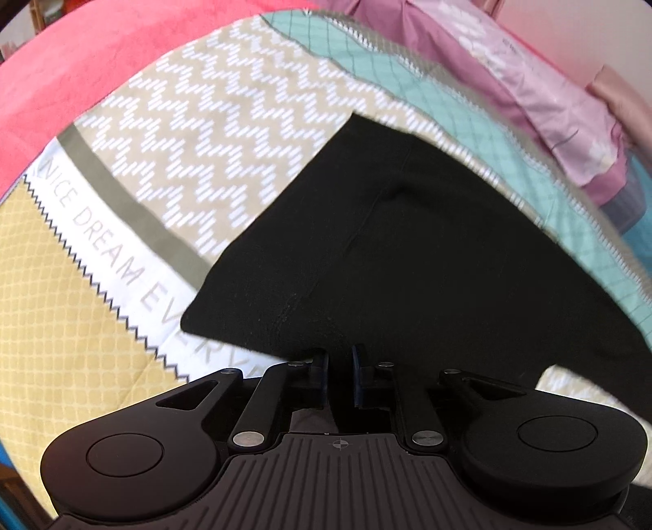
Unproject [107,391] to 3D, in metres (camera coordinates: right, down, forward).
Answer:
(-0.145, 0.073, 0.141)

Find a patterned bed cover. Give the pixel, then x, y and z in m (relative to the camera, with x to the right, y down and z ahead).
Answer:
(204, 135), at (-0.122, -0.129, 0.238)

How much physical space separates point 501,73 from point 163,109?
0.773 metres

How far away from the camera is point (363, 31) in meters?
0.338

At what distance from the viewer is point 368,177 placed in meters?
0.253

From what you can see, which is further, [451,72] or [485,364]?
[451,72]

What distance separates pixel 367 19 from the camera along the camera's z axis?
632 millimetres

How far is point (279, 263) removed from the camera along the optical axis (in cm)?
20.6

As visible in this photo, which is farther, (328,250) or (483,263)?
(483,263)

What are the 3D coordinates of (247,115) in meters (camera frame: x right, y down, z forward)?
(-0.087, -0.157, 0.259)

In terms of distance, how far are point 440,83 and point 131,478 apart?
451 millimetres

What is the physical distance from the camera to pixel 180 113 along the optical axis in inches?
9.14

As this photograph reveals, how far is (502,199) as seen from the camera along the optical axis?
11.05 inches

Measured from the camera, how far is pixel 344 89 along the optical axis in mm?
290

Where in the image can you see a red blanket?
[82, 57]

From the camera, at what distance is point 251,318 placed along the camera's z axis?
7.29 inches

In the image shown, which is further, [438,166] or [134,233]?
[438,166]

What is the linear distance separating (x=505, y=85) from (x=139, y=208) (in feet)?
2.721

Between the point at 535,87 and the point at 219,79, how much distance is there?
2.532 ft
